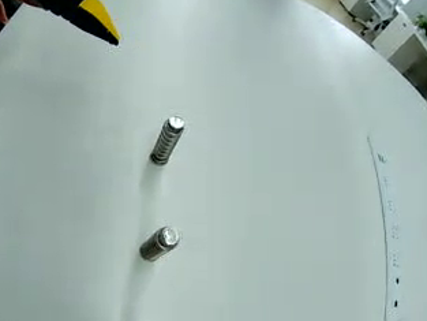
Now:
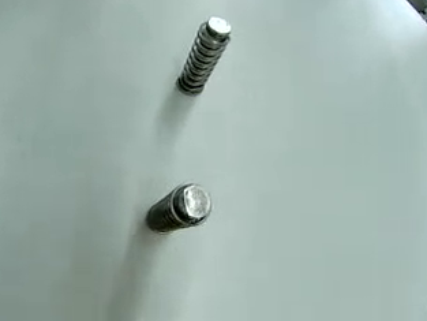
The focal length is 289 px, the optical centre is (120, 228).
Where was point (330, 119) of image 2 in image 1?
[266, 162]
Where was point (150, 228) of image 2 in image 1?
[142, 259]
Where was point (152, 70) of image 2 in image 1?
[131, 148]
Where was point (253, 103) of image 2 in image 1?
[204, 163]
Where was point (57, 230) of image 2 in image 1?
[80, 266]
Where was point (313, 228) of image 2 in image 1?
[257, 245]
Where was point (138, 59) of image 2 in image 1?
[121, 141]
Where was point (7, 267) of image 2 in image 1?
[47, 295]
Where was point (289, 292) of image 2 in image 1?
[246, 292]
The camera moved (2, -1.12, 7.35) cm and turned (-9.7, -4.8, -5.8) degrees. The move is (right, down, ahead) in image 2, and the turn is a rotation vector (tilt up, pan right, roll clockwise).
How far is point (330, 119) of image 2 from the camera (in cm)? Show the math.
In image 1: (266, 162)
Lens distortion: too large to triangulate
Estimated depth ≈ 16.6 cm
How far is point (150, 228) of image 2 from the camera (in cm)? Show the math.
In image 1: (142, 259)
Lens distortion: small
With the camera's turn undone = (142, 259) rotated by (9.7, 4.8, 5.8) degrees = (166, 213)
Parallax in x = 166 − 150 = 16 px
Pixels from centre = 166 − 120 = 46 px
Depth = (focal length × move right − pixels from centre × move ahead) ÷ parallax = (289 × 2 − 46 × 7.35) ÷ 16 = (578 − 338.1) ÷ 16 = 239.9 ÷ 16 = 15.0 cm
